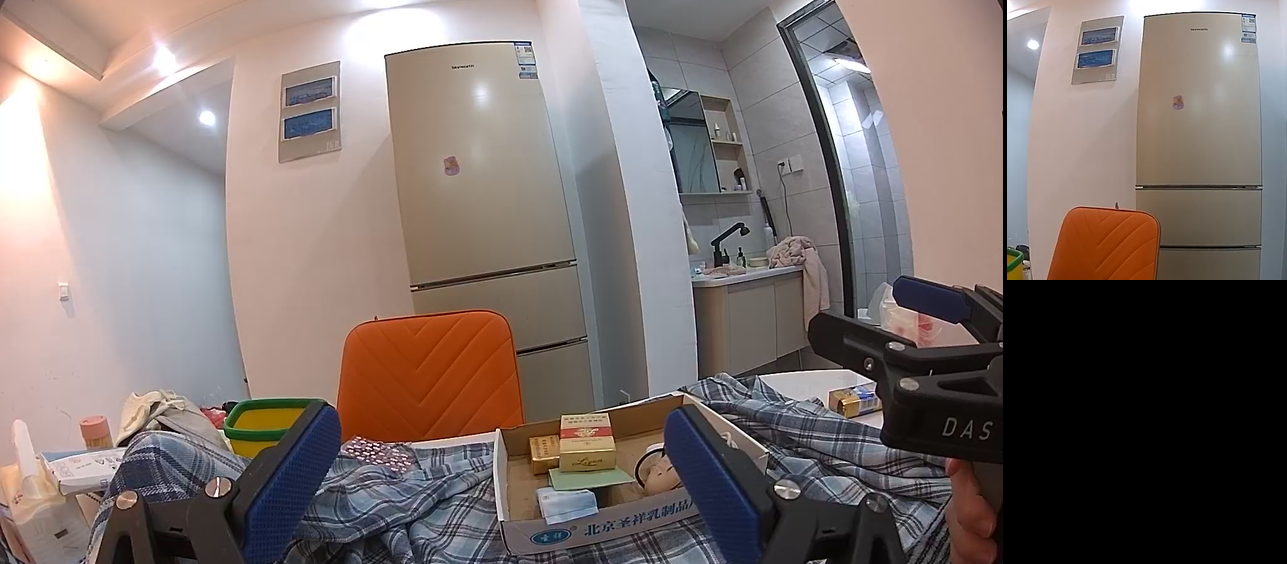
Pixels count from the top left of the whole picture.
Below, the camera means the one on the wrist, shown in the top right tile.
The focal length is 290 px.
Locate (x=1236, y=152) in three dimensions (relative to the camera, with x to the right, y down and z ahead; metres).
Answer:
(0.357, 0.047, 1.121)

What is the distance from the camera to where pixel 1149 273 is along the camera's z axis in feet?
1.807

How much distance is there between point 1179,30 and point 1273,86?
0.752 metres

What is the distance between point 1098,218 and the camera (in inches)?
27.75

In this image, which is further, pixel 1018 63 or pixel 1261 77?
pixel 1018 63

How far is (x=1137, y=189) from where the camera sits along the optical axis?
3.881ft

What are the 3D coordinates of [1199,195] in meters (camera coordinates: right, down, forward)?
(0.210, 0.221, 1.122)

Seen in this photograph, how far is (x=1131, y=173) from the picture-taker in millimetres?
1723

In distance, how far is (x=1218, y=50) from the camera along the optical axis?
121.2 centimetres

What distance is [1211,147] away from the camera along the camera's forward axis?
3.758 ft

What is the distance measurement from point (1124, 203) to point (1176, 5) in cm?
138.0

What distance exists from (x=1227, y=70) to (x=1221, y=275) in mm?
875

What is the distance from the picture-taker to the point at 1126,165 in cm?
174.0

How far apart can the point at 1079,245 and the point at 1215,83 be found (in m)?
0.843

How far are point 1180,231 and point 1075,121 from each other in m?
1.095

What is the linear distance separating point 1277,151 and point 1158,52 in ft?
2.986

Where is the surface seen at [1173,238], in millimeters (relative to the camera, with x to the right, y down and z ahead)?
(101, 400, 1117)

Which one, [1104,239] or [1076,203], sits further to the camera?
[1076,203]

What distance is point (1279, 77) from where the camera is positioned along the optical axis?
165.0cm

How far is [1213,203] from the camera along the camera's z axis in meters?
1.105

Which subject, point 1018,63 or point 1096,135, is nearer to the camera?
point 1096,135

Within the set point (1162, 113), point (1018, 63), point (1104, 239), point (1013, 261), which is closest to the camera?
point (1013, 261)

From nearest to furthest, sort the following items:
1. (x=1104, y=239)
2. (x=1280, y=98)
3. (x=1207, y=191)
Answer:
(x=1104, y=239)
(x=1207, y=191)
(x=1280, y=98)
